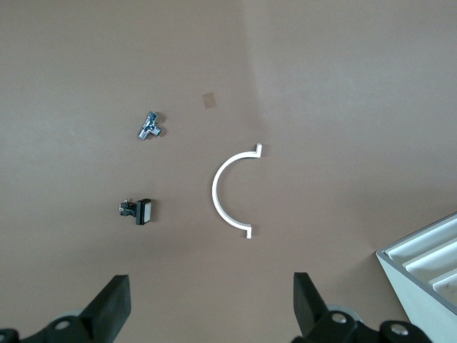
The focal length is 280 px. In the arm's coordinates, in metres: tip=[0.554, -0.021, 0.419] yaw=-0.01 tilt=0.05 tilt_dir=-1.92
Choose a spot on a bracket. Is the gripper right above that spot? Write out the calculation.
Bracket: pixel (215, 190)
Going straight down, the gripper lands at: (229, 177)
Gap right in the picture ≈ -0.029 m
Gap up in the picture ≈ -0.023 m
Picture right, in the arm's axes = (cos(yaw), sin(yaw)) = (cos(-0.01), sin(-0.01)) = (1.000, -0.010)
Picture up, in the arm's axes = (-sin(yaw), cos(yaw)) = (0.010, 1.000)
Move = gap right × picture right + gap up × picture up = -0.029 × (1.000, -0.010) + (-0.023) × (0.010, 1.000) = (-0.029, -0.023) m
New position = tip + move = (0.554, -0.021) + (-0.029, -0.023) = (0.525, -0.044) m
Length of the move = √((-0.029)² + (-0.023)²) = 0.037 m
Lined up (within 0.02 m)? 0.037 ≥ 0.02, so no
